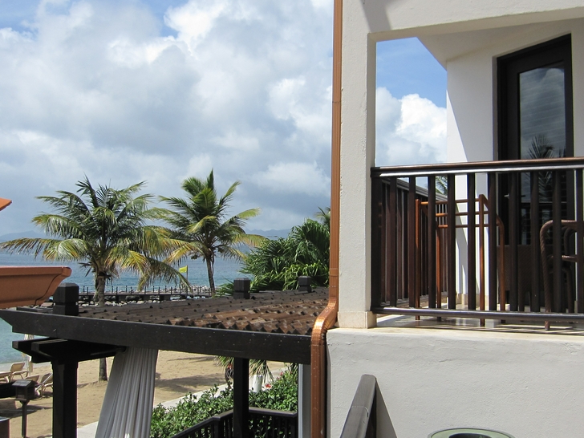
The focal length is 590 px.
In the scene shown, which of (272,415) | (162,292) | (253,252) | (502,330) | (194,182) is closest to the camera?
(502,330)

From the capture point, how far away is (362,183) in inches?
157

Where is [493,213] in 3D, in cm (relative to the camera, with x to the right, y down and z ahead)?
(132, -3, 379)

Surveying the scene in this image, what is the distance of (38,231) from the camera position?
2572cm

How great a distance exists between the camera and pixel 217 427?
883 cm

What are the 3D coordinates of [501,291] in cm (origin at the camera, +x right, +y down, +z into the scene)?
(142, 49, 392)

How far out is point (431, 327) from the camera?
13.3 feet

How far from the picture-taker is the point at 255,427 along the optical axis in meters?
9.60

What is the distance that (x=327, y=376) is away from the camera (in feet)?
12.7

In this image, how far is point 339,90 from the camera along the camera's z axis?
410cm

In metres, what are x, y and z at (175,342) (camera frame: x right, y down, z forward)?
(-0.92, 0.98, 4.69)

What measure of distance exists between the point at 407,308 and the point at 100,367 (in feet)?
77.2

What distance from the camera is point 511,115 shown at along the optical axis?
5.93 m

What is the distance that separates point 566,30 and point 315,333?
3731 mm

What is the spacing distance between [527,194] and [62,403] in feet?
16.1

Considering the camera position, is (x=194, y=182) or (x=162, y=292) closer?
(x=194, y=182)

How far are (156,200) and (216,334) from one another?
26.0 metres

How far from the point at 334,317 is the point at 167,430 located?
8.47m

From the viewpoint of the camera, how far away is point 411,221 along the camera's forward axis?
4.10m

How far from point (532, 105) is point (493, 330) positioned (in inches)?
111

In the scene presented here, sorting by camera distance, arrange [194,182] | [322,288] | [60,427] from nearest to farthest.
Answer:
[60,427]
[322,288]
[194,182]

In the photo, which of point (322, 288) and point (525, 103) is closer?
point (525, 103)

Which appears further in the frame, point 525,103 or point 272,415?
point 272,415
